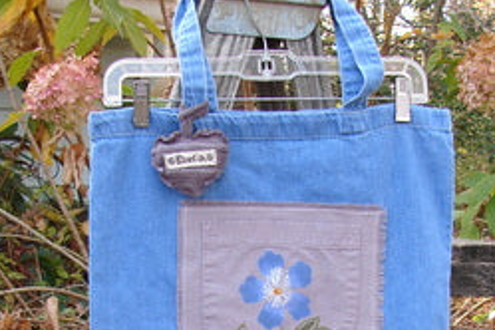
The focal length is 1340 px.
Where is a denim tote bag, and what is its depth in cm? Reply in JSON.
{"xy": [273, 275], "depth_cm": 143.7}
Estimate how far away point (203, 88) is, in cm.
138.8
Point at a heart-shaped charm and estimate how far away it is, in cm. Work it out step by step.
Location: (191, 154)
Opposite edges: (179, 191), (207, 102)
Size in the image = √((207 − 179)² + (191 − 102)²) = 93 px
Actual size ≈ 9.6 cm
Depth = focal length × actual size ÷ size in the image = 1340 × 9.6 ÷ 93 = 138.3 cm
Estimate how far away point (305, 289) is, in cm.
144.3
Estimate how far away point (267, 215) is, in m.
1.421
